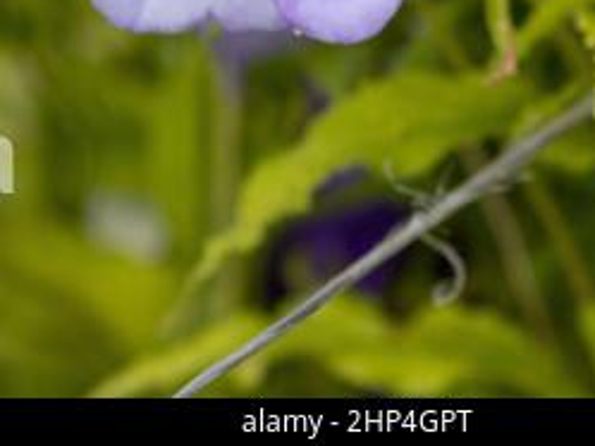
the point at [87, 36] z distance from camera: 31 in
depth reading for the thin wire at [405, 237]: 21 in
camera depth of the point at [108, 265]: 29 in
